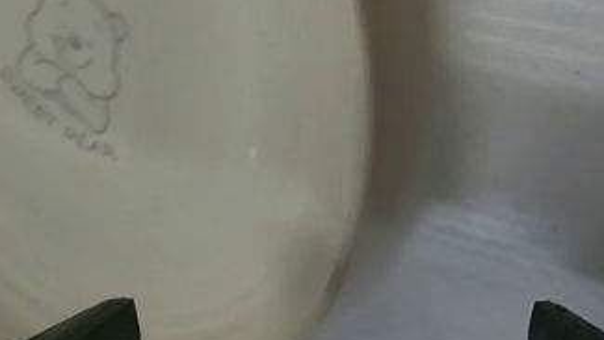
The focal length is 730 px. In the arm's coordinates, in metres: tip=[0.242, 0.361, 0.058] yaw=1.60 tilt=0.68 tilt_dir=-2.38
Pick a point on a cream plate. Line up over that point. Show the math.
Cream plate: at (58, 17)
Spot straight below the gripper: (400, 260)
Error right in the image ≈ -0.099 m
Error up in the image ≈ 0.052 m
Image right, in the arm's axes = (cos(yaw), sin(yaw)) = (cos(1.60), sin(1.60)) = (-0.029, 1.000)
Image up, in the arm's axes = (-sin(yaw), cos(yaw)) = (-1.000, -0.029)
Move = error right × image right + error up × image up = -0.099 × (-0.029, 1.000) + 0.052 × (-1.000, -0.029) = (-0.049, -0.101) m
New position = tip + move = (0.242, 0.361) + (-0.049, -0.101) = (0.193, 0.260) m
Length of the move = √((-0.049)² + (-0.101)²) = 0.112 m
Lined up before the move (within 0.02 m)? 0.112 ≥ 0.02, so no
